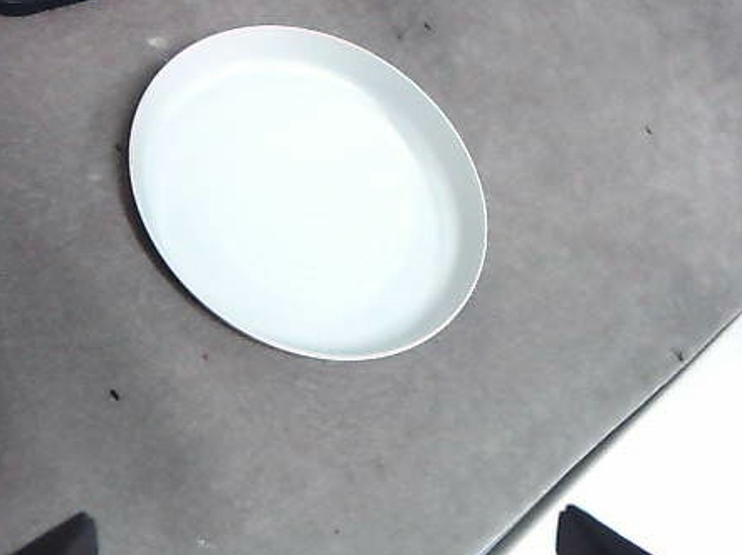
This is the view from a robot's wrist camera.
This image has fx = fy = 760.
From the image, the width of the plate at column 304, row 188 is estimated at 18.9 cm.
